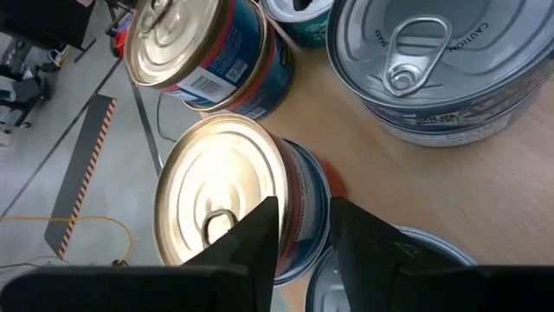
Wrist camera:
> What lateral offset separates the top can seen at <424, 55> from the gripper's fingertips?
0.046 m to the right
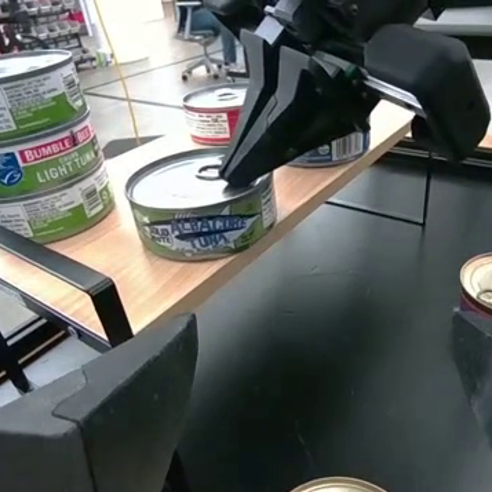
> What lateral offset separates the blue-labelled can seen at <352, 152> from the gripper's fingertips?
0.038 m to the right
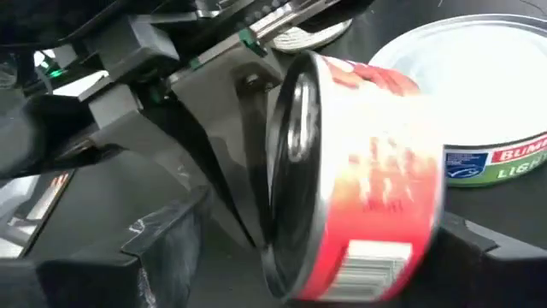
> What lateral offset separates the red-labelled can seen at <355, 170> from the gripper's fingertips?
0.010 m to the right
